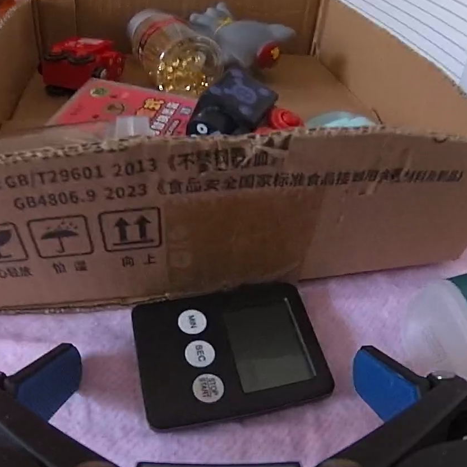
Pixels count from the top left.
### If a background remover erased everything farther away than the nearer of the black digital timer and the red toy car, would the black digital timer be erased?
No.

### Which image half, left or right, should the arm drop a lid in so it shares a side with the red toy car?
Left.

### If a ripple spread out evenly in all directions from the camera, which object would it pass second, the black digital timer or the red toy car?
The red toy car.

### If a scanner read this picture from top to bottom, which of the capsule bottle at pixel (178, 53) or the black digital timer would get scanned last?
The black digital timer.

### Turning the image 90 degrees clockwise, in which half would the red toy car land, top or bottom?
Top.

### Scanning this photo from bottom to top, which do you reach first, the red toy car or the black digital timer?
The black digital timer.

